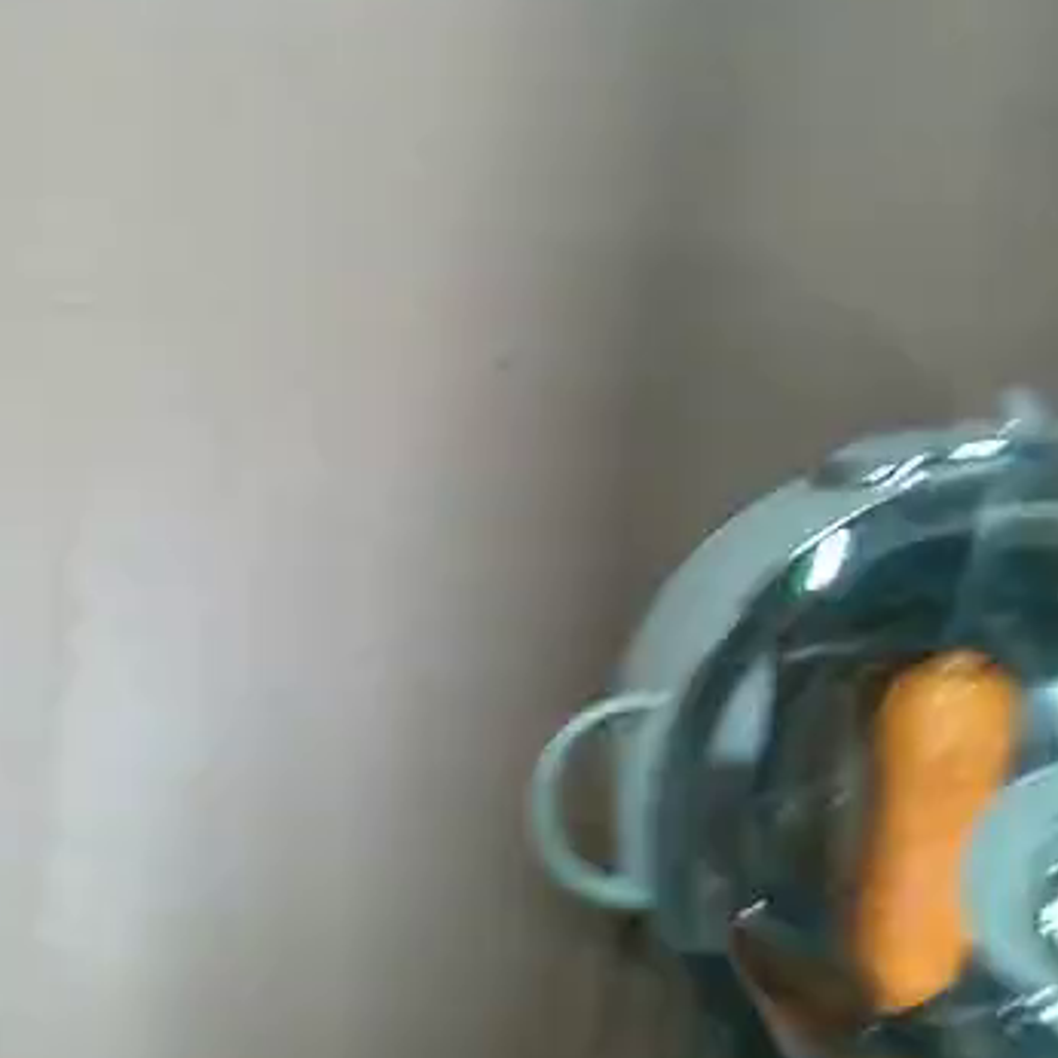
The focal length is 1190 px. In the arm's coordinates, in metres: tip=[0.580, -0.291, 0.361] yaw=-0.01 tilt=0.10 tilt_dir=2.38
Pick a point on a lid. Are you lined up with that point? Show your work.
Lid: pixel (1047, 1047)
Going straight down, the gripper lands at: (448, 652)
Gap right in the picture ~ 0.218 m
Gap up in the picture ~ -0.132 m
Picture right, in the arm's axes = (cos(yaw), sin(yaw)) = (cos(-0.01), sin(-0.01)) = (1.000, -0.010)
Picture up, in the arm's axes = (-sin(yaw), cos(yaw)) = (0.010, 1.000)
Move = gap right * picture right + gap up * picture up = 0.218 * (1.000, -0.010) + (-0.132) * (0.010, 1.000) = (0.217, -0.134) m
Target = tip + move = (0.580, -0.291) + (0.217, -0.134) = (0.797, -0.425) m
Distance to move = sqrt(0.217**2 + (-0.134)**2) = 0.255 m
Lined up (within 0.02 m)? 0.255 >= 0.02, so no
